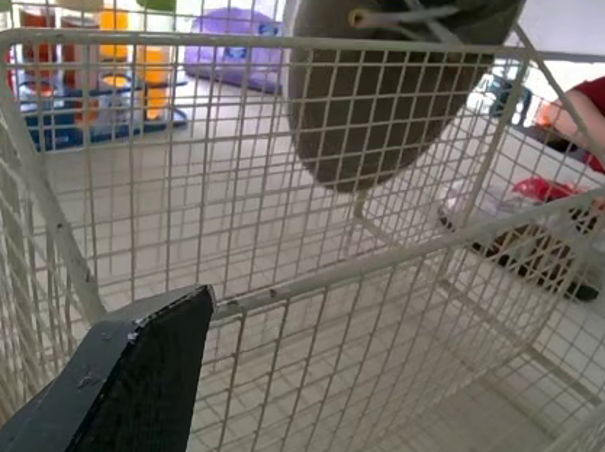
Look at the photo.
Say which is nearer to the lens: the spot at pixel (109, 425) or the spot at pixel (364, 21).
spot at pixel (109, 425)

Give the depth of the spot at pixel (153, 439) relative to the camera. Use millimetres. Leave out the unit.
73

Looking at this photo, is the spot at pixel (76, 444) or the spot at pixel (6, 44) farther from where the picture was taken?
spot at pixel (6, 44)

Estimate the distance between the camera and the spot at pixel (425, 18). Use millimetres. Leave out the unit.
246

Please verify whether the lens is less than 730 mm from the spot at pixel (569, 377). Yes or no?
Yes

